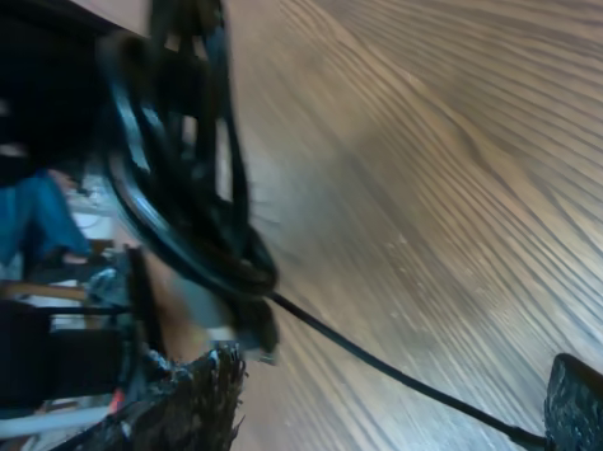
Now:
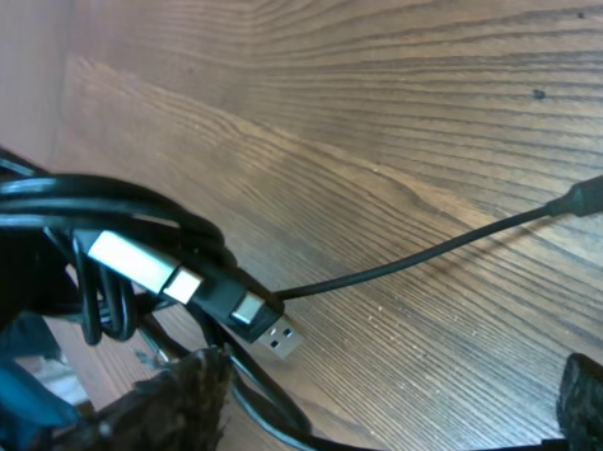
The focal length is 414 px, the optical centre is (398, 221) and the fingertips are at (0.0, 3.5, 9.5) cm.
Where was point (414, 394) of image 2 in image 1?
[402, 324]
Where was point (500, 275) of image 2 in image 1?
[526, 247]
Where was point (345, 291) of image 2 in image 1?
[376, 215]
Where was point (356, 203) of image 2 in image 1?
[417, 137]
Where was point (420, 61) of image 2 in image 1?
[532, 27]
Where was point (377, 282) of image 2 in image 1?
[409, 217]
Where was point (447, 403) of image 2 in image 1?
[428, 342]
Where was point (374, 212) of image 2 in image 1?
[431, 152]
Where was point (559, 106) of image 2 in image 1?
out of view
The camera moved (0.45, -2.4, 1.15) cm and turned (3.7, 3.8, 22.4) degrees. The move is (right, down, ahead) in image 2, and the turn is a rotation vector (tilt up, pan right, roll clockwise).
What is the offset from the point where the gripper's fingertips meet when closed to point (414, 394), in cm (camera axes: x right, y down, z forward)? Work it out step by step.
Same point in image 1: (402, 324)
Lens distortion: small
Without the rotation = (402, 324) rotated by (-3.7, -3.8, -22.4) degrees = (420, 348)
Disparity in y = 348 - 394 = -46 px
Pixels from centre = 348 - 221 = 127 px
Depth = (focal length × move down - pixels from centre × move ahead) / disparity = (414 × (-2.4) - 127 × 1.15) / (-46) = (-993.6 - 146.05) / (-46) = -1139.65 / (-46) = 24.8 cm
Right of the camera = (x - centre x) × depth / focal length = (414 - 398) × 24.8 / 414 = 1.0 cm
Down from the camera = (y - centre y) × depth / focal length = (394 - 221) × 24.8 / 414 = 10.4 cm
From the fingertips = (right, down, depth) - fingertips = (1.0, 10.4, 24.8) - (0.0, 3.5, 9.5) = (1.0, 6.9, 15.3) cm
Would the fingertips close on that exact spot? no
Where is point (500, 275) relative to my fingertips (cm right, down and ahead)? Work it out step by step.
Same point in image 1: (526, 247)
Lens distortion: small
Without the rotation = (526, 247) rotated by (-3.7, -3.8, -22.4) degrees = (503, 228)
Disparity in y = 228 - 275 = -47 px
Pixels from centre = 228 - 221 = 7 px
Depth = (focal length × move down - pixels from centre × move ahead) / disparity = (414 × (-2.4) - 7 × 1.15) / (-47) = (-993.6 - 8.05) / (-47) = -1001.65 / (-47) = 21.3 cm
Right of the camera = (x - centre x) × depth / focal length = (500 - 398) × 21.3 / 414 = 5.2 cm
Down from the camera = (y - centre y) × depth / focal length = (275 - 221) × 21.3 / 414 = 2.8 cm
From the fingertips = (right, down, depth) - fingertips = (5.2, 2.8, 21.3) - (0.0, 3.5, 9.5) = (5.2, -0.7, 11.8) cm
Would the fingertips close on that exact spot? no
